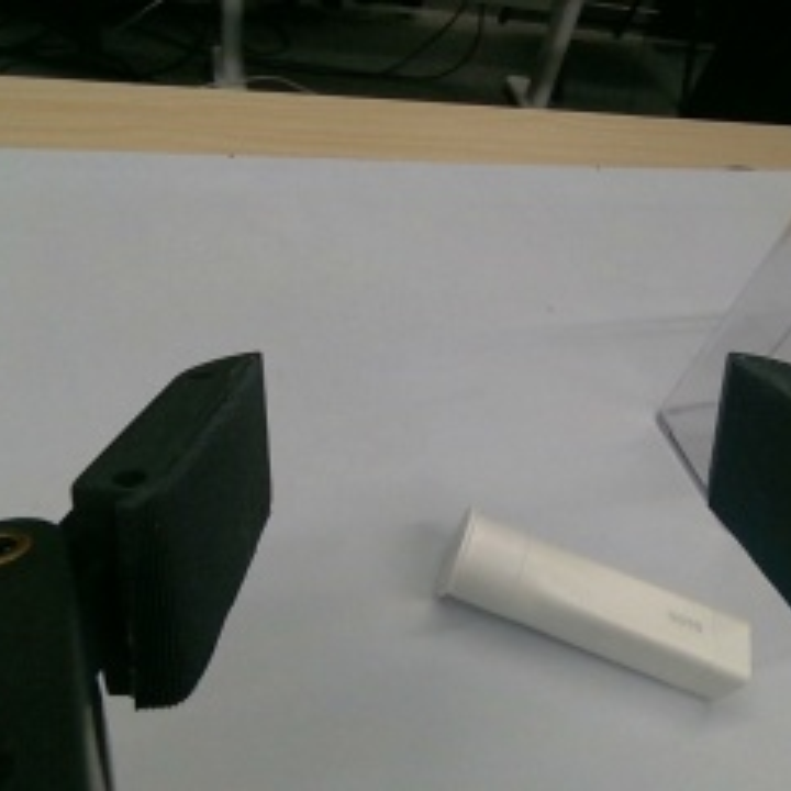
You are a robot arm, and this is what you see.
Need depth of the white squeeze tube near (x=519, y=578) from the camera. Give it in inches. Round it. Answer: Around 8 inches.
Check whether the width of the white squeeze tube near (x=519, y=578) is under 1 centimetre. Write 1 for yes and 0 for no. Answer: 0
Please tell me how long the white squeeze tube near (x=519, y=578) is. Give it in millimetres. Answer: Roughly 88 millimetres.
